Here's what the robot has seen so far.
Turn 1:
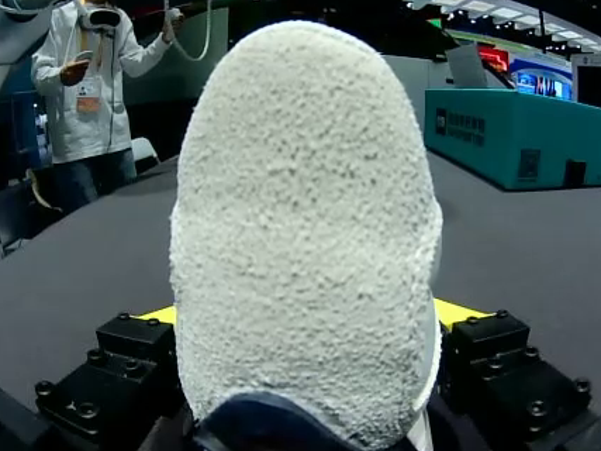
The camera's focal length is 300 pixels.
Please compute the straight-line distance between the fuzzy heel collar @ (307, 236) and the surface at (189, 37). Around 2846 mm, point to point.
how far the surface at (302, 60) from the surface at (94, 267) Best guess: 252 mm.
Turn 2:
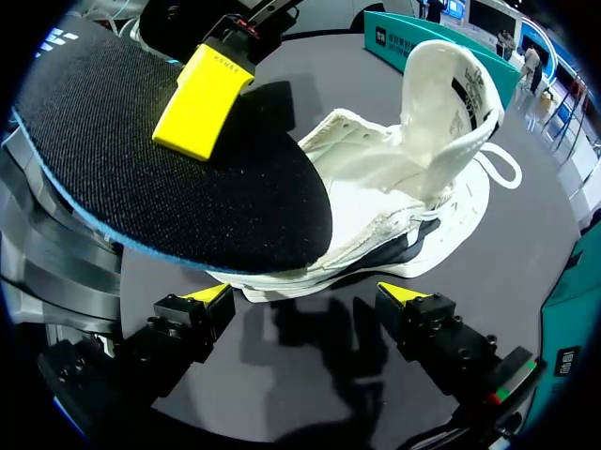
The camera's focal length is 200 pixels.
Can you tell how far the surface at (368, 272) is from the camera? 176 mm.
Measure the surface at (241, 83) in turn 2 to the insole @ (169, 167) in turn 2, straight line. It comes to 42 mm.
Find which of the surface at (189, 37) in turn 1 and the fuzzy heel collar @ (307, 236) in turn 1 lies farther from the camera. The surface at (189, 37) in turn 1 is further.
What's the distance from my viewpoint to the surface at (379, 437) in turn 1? Its depth is about 54 mm.
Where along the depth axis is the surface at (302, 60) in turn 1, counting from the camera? Close to 55 mm.
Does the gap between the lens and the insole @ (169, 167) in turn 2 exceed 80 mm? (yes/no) no
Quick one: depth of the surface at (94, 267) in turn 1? I'd say 214 mm.
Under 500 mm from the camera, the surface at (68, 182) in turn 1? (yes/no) no
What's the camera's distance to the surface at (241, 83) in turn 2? Its depth is about 60 mm.
